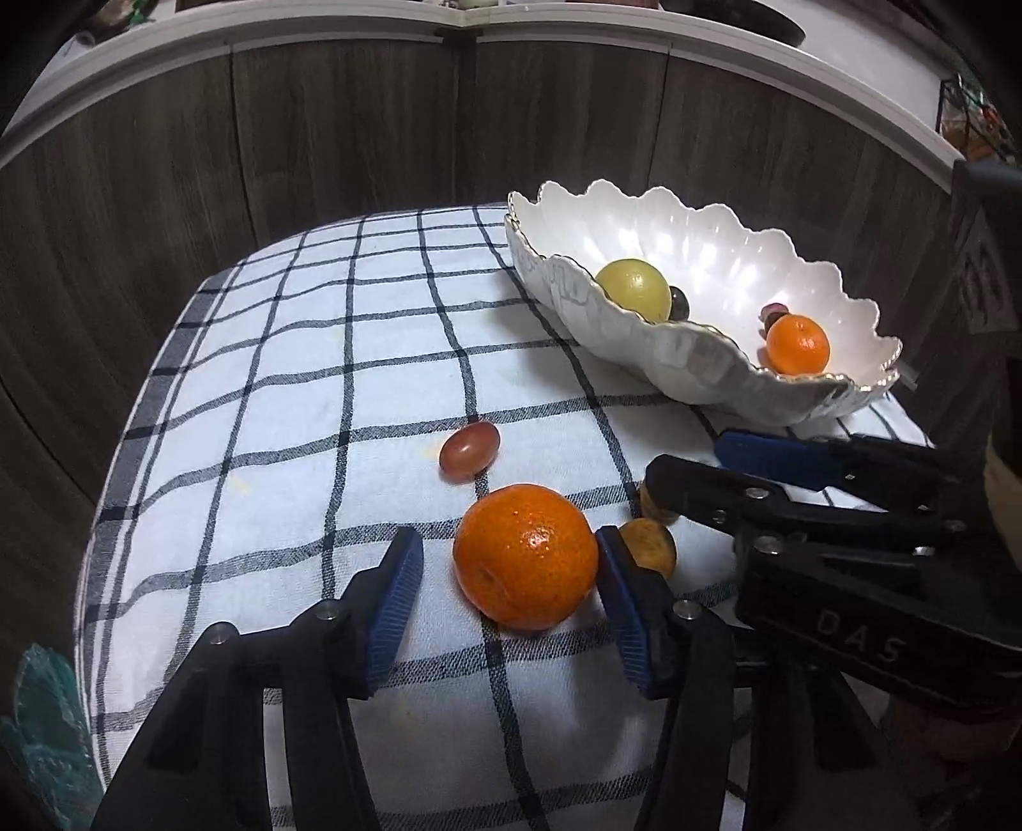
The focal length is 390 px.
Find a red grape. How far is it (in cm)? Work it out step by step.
Location: (468, 451)
Edges: (442, 475), (497, 429)
Span in pixels = sqrt((497 - 442)^2 + (475 - 429)^2) = 72 px
True span ≈ 3.0 cm
Depth = focal length * true span / span in pixels = 390 * 3.0 / 72 = 16.2 cm
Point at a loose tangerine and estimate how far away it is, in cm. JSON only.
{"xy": [526, 555], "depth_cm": 9.7}
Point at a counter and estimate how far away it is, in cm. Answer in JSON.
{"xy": [288, 384], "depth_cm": 18.6}
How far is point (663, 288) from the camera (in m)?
0.196
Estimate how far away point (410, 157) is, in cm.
55.1
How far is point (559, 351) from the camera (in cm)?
22.1
